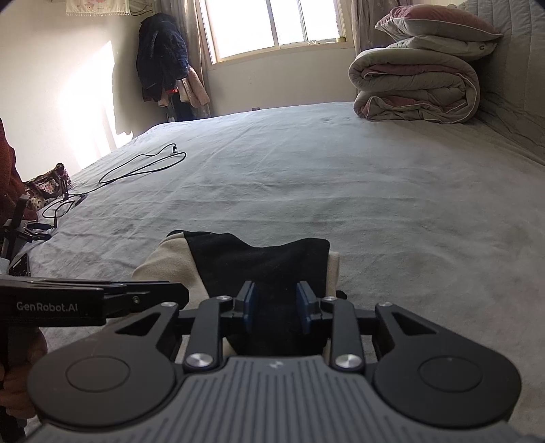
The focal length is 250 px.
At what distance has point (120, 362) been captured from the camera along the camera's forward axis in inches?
1.92

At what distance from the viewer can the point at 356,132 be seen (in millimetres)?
645

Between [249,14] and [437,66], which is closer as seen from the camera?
[437,66]

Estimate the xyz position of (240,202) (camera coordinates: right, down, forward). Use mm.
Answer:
(-54, -38, 400)

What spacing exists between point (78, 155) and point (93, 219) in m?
1.65

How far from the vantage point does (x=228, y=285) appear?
0.17 meters

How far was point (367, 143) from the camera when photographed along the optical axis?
54.5 centimetres

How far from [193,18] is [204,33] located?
22.7cm

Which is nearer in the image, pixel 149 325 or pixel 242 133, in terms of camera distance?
pixel 149 325

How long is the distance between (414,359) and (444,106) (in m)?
0.93

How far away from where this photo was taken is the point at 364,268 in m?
0.23

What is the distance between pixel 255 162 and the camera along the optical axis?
1.811 ft

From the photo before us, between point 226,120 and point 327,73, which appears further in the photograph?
point 327,73

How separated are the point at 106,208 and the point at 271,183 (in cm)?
39.5

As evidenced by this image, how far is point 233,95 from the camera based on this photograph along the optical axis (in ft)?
7.50

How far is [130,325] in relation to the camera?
0.07 metres

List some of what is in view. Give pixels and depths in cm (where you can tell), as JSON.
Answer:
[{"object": "grey bed", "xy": [358, 190], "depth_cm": 36.4}, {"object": "pillow", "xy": [439, 18]}]

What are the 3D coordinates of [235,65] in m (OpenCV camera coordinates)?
(-0.379, -1.587, 2.120)
